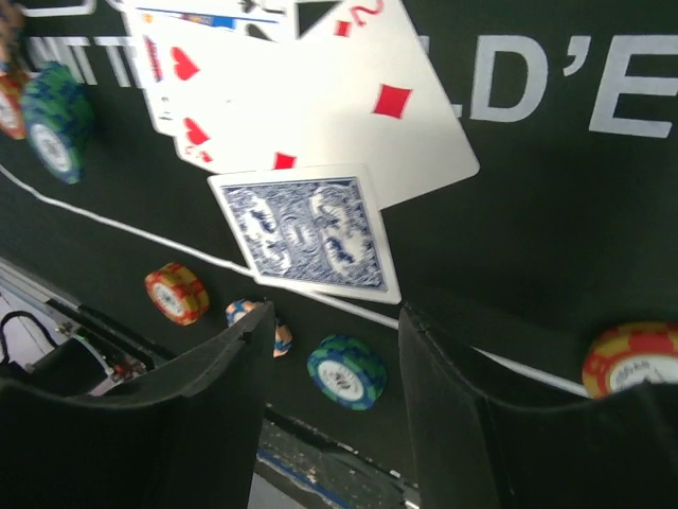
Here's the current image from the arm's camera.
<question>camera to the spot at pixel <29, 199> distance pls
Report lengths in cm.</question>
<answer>From the lens, the spot at pixel <29, 199> is about 35.2 cm away.</answer>
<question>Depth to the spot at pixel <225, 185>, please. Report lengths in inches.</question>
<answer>The spot at pixel <225, 185> lies at roughly 7.7 in from the camera.</answer>
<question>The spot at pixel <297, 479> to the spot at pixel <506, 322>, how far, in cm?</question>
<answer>The vector from the spot at pixel <297, 479> to the spot at pixel <506, 322> has a length of 29.6 cm.</answer>
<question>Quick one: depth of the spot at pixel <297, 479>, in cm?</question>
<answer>The camera sees the spot at pixel <297, 479> at a depth of 37.0 cm.</answer>
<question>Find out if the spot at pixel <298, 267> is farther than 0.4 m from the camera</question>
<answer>No</answer>
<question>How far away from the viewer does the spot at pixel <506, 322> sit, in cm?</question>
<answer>The camera sees the spot at pixel <506, 322> at a depth of 15.1 cm.</answer>
